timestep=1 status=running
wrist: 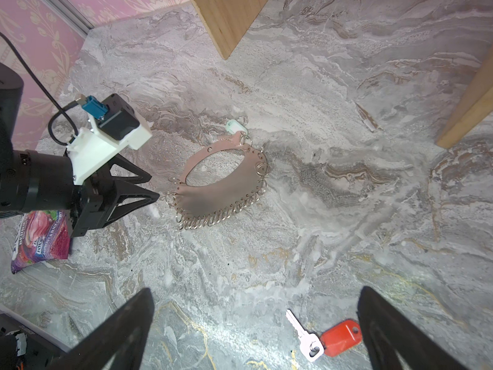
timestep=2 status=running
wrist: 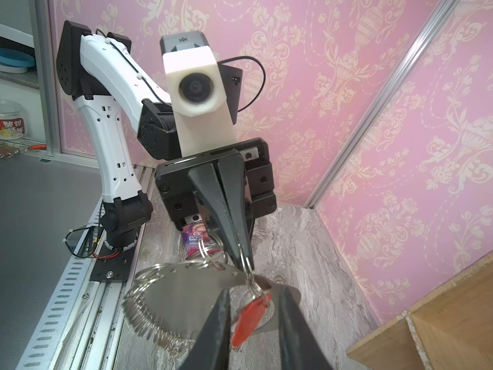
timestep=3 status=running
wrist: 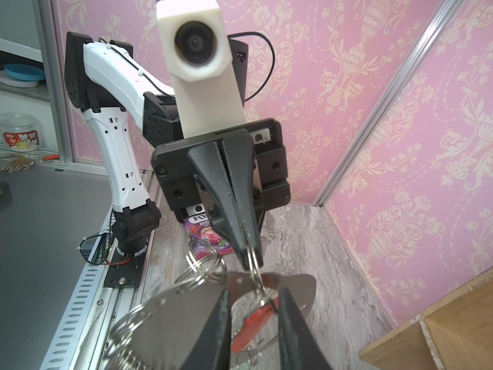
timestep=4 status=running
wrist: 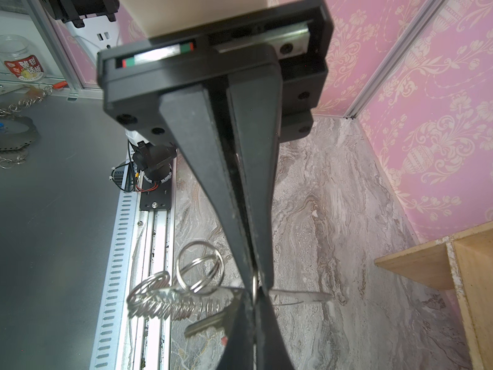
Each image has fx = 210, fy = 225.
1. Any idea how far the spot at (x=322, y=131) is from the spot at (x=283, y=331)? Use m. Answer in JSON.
{"value_m": 0.628}
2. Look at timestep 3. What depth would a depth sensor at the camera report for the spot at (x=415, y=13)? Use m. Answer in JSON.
{"value_m": 0.612}
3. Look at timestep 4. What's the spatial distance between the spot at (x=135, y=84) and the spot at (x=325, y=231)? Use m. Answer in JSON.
{"value_m": 0.594}
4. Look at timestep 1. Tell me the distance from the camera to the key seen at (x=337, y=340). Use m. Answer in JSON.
{"value_m": 0.230}
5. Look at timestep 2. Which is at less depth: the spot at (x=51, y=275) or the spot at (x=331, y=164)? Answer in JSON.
{"value": "spot at (x=51, y=275)"}
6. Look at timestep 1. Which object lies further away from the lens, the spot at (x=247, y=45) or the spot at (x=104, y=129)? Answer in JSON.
{"value": "spot at (x=247, y=45)"}
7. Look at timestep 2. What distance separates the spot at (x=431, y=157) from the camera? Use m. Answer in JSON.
{"value_m": 0.611}
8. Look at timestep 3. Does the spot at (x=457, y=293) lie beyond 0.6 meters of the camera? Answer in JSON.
{"value": false}
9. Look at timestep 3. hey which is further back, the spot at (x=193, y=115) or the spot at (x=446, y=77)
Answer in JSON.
{"value": "spot at (x=446, y=77)"}
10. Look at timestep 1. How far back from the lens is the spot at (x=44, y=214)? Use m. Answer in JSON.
{"value_m": 0.431}
